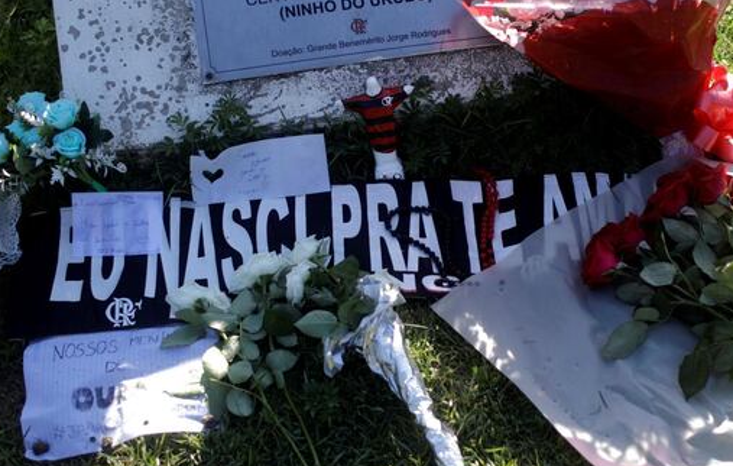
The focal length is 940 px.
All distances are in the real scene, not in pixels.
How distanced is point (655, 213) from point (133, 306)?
1577mm

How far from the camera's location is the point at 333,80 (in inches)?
125

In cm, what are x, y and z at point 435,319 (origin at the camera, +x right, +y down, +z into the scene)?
(21, 26, 282)

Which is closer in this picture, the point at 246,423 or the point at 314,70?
the point at 246,423

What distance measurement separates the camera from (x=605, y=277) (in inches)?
105

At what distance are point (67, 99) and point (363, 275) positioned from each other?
3.97 feet

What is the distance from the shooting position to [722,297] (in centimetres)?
253

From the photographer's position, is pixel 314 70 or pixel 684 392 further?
pixel 314 70

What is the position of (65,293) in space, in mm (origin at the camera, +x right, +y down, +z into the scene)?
(-893, 177, 2877)

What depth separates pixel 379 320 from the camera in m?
2.62

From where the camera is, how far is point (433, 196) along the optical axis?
3.02 m

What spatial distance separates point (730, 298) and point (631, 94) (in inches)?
27.4

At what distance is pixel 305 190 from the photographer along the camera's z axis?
9.98 feet

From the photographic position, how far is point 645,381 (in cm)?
257

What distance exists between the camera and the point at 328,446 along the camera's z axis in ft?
8.55

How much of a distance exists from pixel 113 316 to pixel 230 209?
1.59ft

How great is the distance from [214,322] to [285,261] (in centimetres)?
26

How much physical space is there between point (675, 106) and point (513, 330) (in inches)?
34.8

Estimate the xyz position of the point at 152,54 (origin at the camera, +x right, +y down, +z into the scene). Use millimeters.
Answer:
(-719, -603, 3202)

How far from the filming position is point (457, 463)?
99.0 inches
